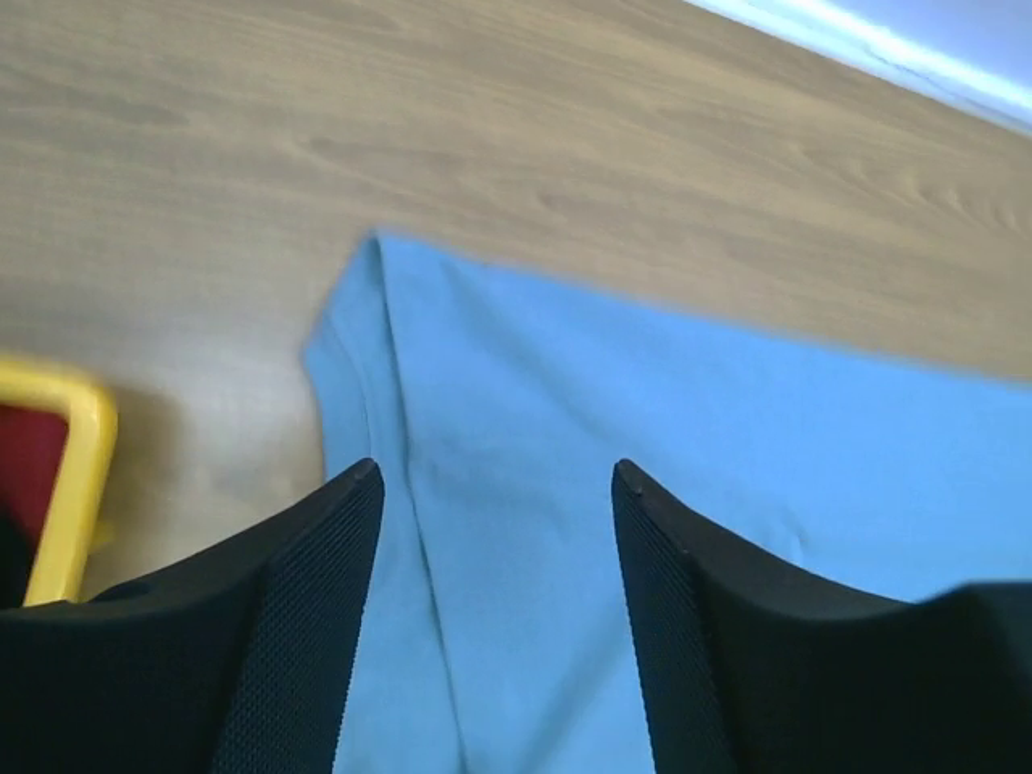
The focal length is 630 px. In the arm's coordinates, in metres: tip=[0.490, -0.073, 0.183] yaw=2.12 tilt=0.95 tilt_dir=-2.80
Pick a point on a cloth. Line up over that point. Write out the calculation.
Cloth: pixel (495, 387)
Going straight down, the gripper lands at: (413, 449)
Gap right in the image ~ 0.041 m
Gap up in the image ~ 0.030 m
Image right, in the arm's axes = (cos(yaw), sin(yaw)) = (cos(2.12), sin(2.12)) = (-0.522, 0.853)
Image up, in the arm's axes = (-sin(yaw), cos(yaw)) = (-0.853, -0.522)
Move = gap right * image right + gap up * image up = 0.041 * (-0.522, 0.853) + 0.030 * (-0.853, -0.522) = (-0.047, 0.019) m
Target = tip + move = (0.490, -0.073) + (-0.047, 0.019) = (0.443, -0.054) m
Length of the move = sqrt((-0.047)**2 + 0.019**2) = 0.051 m
Already lined up (within 0.02 m)? 0.051 >= 0.02, so no
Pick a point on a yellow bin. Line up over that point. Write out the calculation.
Yellow bin: pixel (58, 391)
Going straight down, the gripper lands at: (413, 449)
Gap right in the image ~ -0.129 m
Gap up in the image ~ 0.024 m
Image right, in the arm's axes = (cos(yaw), sin(yaw)) = (cos(2.12), sin(2.12)) = (-0.522, 0.853)
Image up, in the arm's axes = (-sin(yaw), cos(yaw)) = (-0.853, -0.522)
Move = gap right * image right + gap up * image up = -0.129 * (-0.522, 0.853) + 0.024 * (-0.853, -0.522) = (0.047, -0.123) m
Target = tip + move = (0.490, -0.073) + (0.047, -0.123) = (0.537, -0.196) m
Length of the move = sqrt(0.047**2 + (-0.123)**2) = 0.132 m
Already lined up (within 0.02 m)? 0.132 >= 0.02, so no
